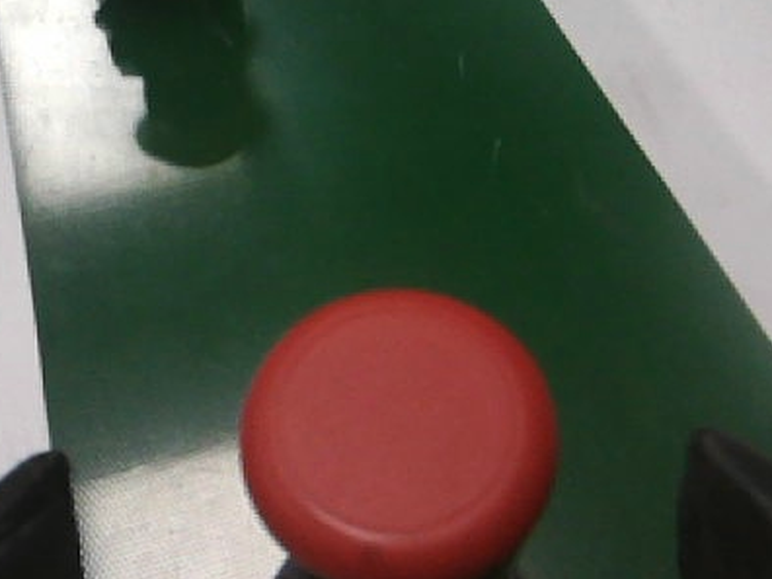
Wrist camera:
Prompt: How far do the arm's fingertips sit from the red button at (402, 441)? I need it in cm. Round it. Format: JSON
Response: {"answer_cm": 1}

